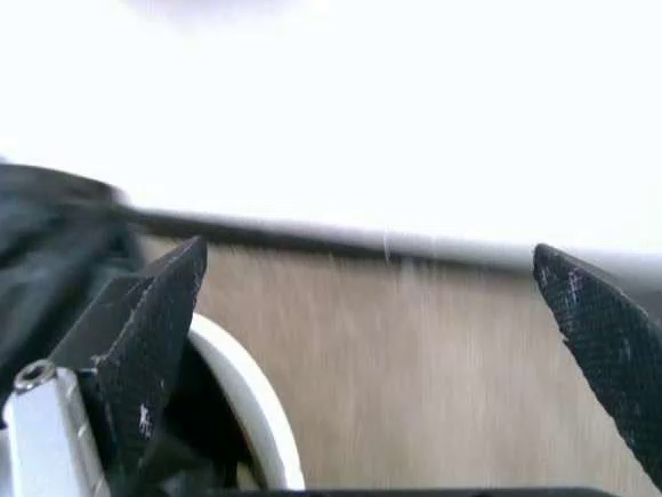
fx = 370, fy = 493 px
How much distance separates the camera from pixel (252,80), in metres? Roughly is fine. 0.43m
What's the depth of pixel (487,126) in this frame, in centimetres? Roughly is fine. 45cm
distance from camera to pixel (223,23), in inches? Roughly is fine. 15in
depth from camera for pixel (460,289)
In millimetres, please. 609mm
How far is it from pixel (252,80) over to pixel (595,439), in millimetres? 590mm
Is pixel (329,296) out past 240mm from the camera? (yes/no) Yes
